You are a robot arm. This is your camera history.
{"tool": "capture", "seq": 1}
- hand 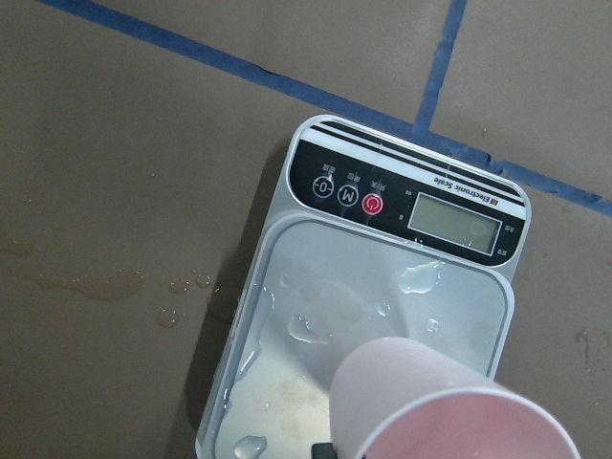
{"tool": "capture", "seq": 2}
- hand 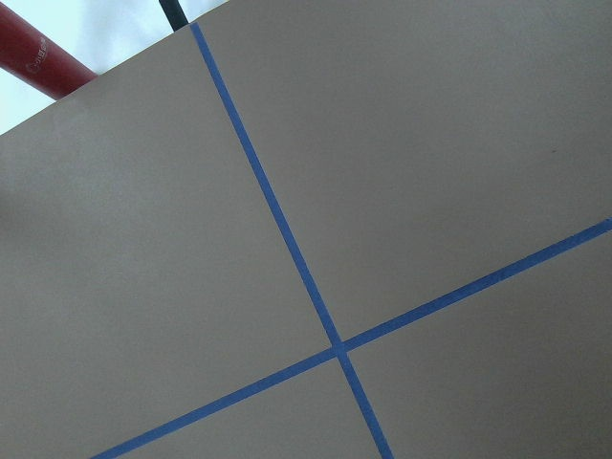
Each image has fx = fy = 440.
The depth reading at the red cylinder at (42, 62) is 54.2 cm.
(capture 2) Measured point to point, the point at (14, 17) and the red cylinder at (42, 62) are 5.5 cm apart.
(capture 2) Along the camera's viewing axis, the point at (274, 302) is 44.0 cm out.
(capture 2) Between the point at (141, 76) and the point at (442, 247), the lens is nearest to the point at (442, 247).
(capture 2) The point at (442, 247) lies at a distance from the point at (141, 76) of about 38.3 cm.
